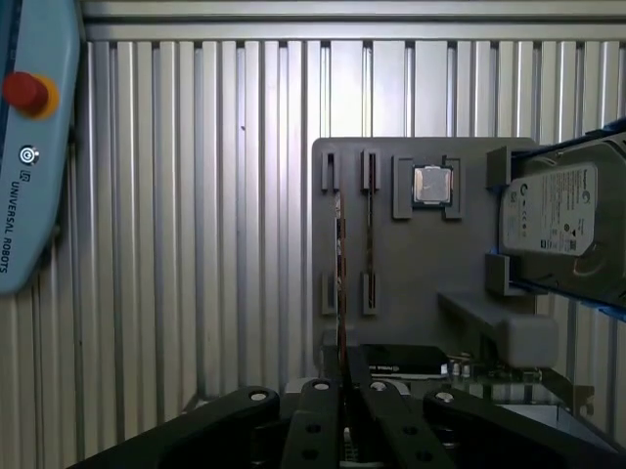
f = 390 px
Prompt: Is the camera more than 20 cm away from the spot at (41, 369)?
Response: Yes.

Prompt: Is the camera more than 17 cm away from the spot at (334, 301)?
Response: Yes.

Prompt: Is the camera more than 20 cm away from the grey plastic parts tray near (411, 283)?
Response: Yes.

